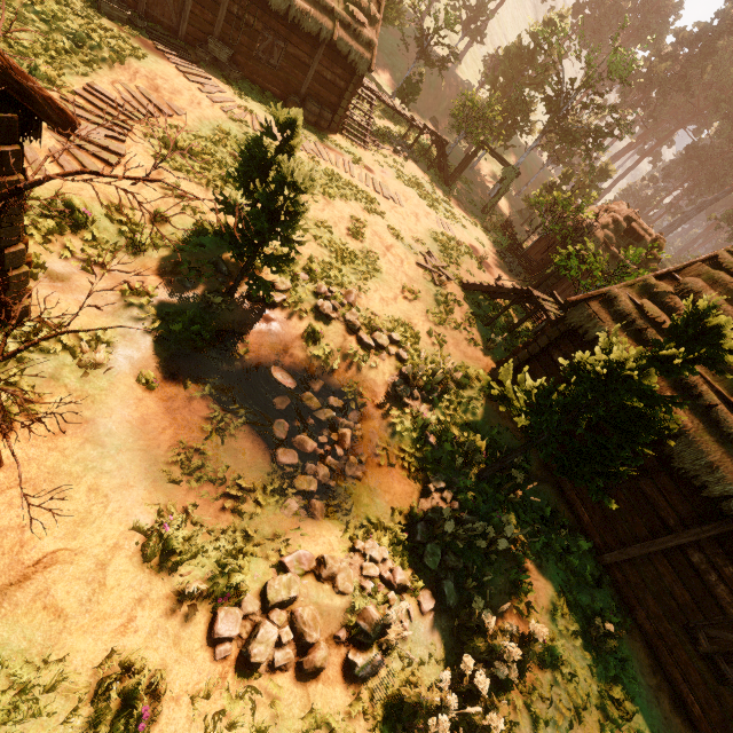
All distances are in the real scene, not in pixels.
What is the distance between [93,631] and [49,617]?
0.51m

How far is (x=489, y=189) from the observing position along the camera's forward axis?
37219 millimetres

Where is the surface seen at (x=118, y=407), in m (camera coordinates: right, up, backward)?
(-4.26, -0.70, -6.30)

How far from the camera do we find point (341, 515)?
26.0 ft

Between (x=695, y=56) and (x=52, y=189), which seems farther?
(x=695, y=56)

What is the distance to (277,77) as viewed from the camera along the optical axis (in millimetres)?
16797

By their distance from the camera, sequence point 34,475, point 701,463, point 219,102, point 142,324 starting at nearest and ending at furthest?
point 34,475 < point 142,324 < point 701,463 < point 219,102

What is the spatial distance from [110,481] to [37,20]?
13.5 meters

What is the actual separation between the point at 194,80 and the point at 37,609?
52.6 feet

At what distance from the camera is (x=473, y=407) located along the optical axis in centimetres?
1132

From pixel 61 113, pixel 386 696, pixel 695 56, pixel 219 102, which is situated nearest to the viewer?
pixel 61 113

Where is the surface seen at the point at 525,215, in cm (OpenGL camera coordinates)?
(1727, 1640, -3991)

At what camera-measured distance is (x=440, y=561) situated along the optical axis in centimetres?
804

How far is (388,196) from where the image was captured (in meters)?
17.9

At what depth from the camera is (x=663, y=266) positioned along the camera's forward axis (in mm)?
44781

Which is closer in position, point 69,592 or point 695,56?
point 69,592

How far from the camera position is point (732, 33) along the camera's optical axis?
138ft

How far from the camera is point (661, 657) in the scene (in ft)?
27.5

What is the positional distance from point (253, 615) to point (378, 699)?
2.45 m

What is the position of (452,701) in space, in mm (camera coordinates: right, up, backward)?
(1311, -5081, -5559)

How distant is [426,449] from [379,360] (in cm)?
297

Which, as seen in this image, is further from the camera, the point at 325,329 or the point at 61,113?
the point at 325,329

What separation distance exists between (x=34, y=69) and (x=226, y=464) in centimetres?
1130
